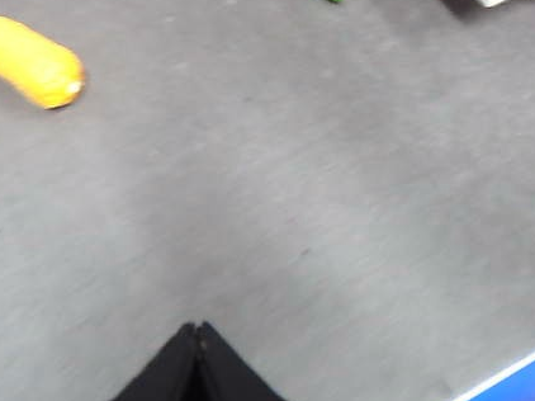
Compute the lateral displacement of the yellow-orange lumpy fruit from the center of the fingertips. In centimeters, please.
Left 13.7 cm.
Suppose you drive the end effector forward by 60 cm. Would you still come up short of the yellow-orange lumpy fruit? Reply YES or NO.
NO.
